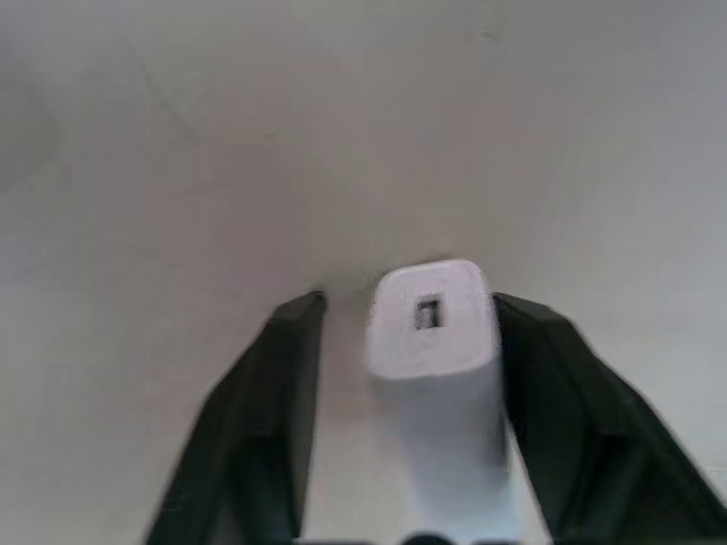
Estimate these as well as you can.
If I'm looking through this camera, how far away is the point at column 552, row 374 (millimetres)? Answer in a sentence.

In this image, the depth of the point at column 552, row 374 is roughly 70 millimeters.

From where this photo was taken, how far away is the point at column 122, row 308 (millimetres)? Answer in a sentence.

Seen from the camera, the point at column 122, row 308 lies at a depth of 97 millimeters.

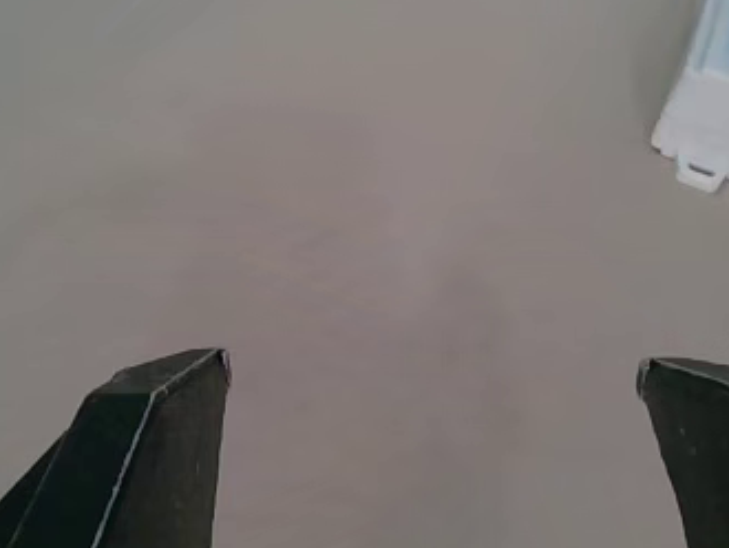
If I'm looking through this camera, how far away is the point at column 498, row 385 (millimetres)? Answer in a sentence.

In this image, the depth of the point at column 498, row 385 is roughly 208 millimeters.

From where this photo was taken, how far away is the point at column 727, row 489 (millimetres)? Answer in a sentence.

Seen from the camera, the point at column 727, row 489 lies at a depth of 82 millimeters.

